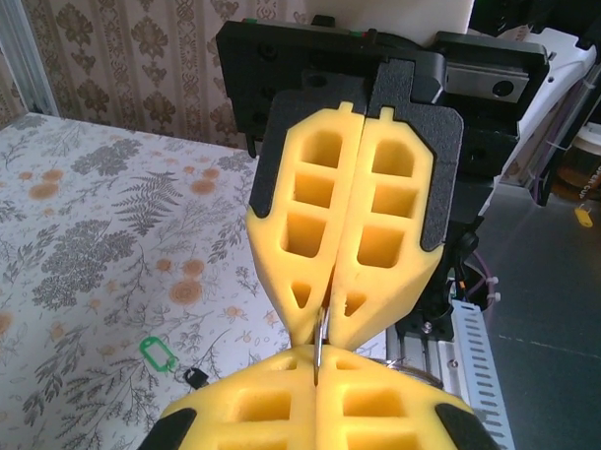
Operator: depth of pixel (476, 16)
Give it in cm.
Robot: 19.6 centimeters
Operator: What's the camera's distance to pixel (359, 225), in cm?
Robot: 9.6 centimeters
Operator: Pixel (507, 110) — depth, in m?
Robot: 0.124 meters
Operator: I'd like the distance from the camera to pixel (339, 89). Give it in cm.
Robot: 10.9 centimeters
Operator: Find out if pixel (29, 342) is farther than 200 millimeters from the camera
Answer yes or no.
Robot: yes
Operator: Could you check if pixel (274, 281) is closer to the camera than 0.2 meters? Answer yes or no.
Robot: yes
